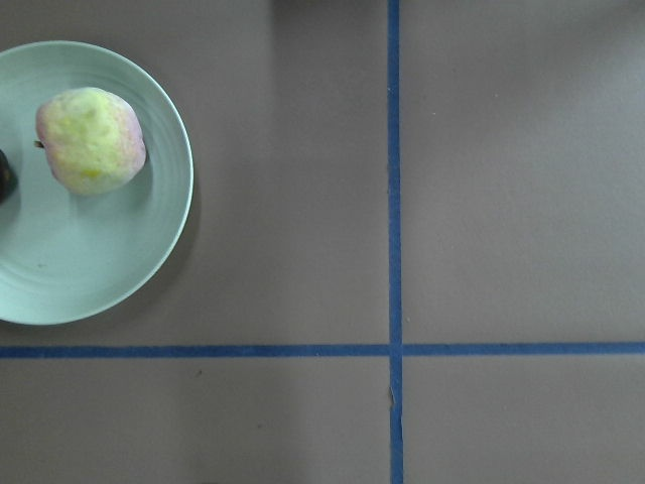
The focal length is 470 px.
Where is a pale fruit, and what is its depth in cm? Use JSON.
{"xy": [88, 128], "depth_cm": 32.4}
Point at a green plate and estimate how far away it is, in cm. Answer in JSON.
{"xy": [77, 252], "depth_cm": 38.3}
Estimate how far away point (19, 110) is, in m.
0.393
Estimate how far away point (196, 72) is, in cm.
40.3
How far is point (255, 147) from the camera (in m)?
0.397
